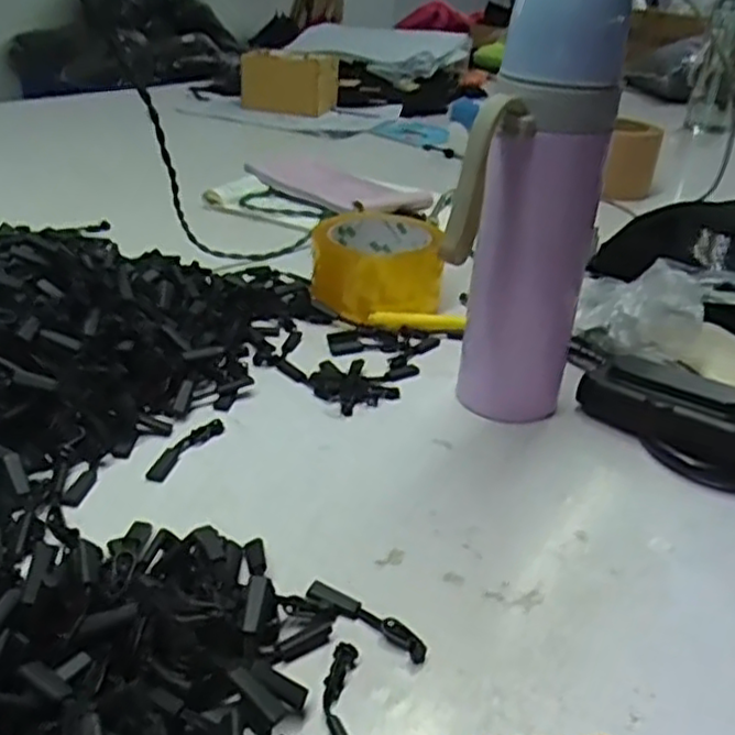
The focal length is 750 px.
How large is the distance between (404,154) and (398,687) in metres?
0.874

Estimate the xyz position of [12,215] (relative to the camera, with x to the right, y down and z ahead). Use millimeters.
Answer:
(-580, -249, 1232)

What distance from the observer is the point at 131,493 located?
384 millimetres

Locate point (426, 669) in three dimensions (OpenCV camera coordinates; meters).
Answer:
(0.023, 0.120, 0.300)

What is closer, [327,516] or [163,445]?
[327,516]

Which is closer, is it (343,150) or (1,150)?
(343,150)

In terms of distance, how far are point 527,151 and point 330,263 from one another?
8.23 inches

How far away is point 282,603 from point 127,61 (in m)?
2.249

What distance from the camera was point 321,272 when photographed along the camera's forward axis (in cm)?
56.9

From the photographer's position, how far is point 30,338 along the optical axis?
1.361ft

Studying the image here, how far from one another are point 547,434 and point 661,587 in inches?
4.84

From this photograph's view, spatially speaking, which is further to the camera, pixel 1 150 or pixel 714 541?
pixel 1 150

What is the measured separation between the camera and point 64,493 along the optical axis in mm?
374

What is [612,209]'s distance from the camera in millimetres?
828

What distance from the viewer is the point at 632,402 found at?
0.447m

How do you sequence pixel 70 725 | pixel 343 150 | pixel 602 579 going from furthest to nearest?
pixel 343 150
pixel 602 579
pixel 70 725

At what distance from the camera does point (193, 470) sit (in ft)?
1.324

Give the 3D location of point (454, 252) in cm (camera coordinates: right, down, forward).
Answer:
(4.4, -5.8, 38.0)

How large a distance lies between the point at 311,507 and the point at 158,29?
2.575 metres

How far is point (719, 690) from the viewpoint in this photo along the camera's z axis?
30.2 cm

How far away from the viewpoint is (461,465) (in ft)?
1.366

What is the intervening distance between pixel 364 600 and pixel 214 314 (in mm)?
270

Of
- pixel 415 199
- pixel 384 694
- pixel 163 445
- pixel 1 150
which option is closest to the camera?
pixel 384 694
